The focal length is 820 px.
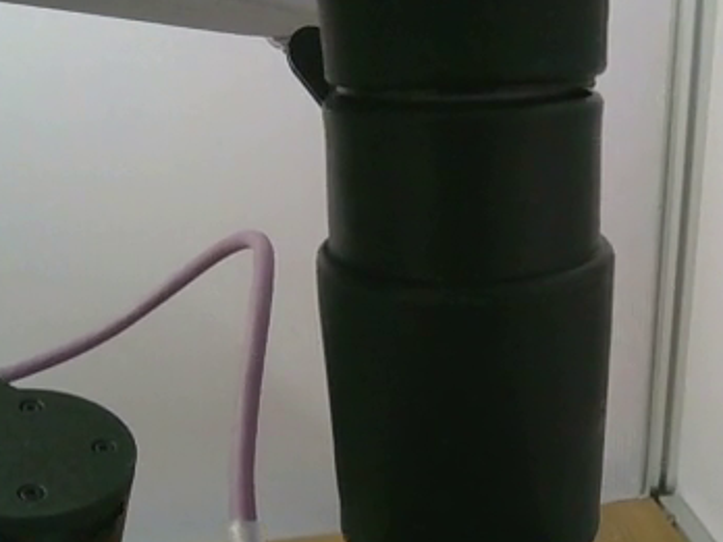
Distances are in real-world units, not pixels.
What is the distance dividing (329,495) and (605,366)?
0.769 m

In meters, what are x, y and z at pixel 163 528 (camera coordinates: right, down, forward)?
(-0.190, 0.250, 0.803)

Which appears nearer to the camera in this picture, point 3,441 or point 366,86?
point 366,86

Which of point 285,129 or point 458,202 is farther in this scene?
point 285,129

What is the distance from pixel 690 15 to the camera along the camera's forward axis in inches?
26.87

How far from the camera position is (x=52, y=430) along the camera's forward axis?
0.248 m

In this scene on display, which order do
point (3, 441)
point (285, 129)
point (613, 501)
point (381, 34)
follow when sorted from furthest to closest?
1. point (613, 501)
2. point (285, 129)
3. point (3, 441)
4. point (381, 34)

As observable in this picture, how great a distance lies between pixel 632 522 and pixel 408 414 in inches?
29.56

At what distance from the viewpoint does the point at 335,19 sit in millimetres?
66

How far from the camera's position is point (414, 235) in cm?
6.5

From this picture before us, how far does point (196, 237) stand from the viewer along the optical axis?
73.4 cm

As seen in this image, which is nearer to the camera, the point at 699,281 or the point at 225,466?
the point at 699,281

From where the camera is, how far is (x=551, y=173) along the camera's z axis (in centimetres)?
6.4

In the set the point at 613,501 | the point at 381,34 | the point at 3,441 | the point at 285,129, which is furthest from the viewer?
the point at 613,501

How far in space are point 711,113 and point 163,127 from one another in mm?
467

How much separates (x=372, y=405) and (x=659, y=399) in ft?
2.579

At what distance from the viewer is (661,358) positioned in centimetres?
77.4

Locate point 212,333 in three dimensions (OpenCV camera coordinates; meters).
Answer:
(-0.132, 0.057, 0.757)

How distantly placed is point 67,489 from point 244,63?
52.0cm

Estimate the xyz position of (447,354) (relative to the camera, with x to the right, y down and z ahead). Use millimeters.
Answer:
(7, 7, 66)

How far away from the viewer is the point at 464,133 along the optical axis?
0.203ft

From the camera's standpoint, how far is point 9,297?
742 mm

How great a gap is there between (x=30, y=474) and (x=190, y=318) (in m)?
0.525
